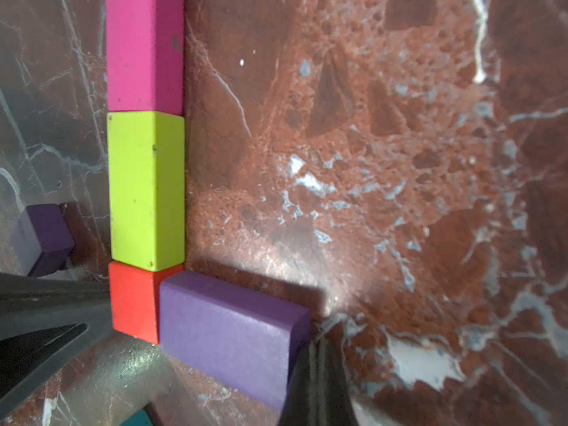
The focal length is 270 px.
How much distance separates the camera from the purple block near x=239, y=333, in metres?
0.094 metres from the camera.
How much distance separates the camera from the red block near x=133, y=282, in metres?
0.116 metres from the camera.
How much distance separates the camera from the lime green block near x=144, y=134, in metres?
0.106 metres from the camera.
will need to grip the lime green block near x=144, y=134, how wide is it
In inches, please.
About 1.3 inches, judging by the image.
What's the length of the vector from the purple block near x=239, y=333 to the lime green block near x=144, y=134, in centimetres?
Close to 7.9 centimetres.
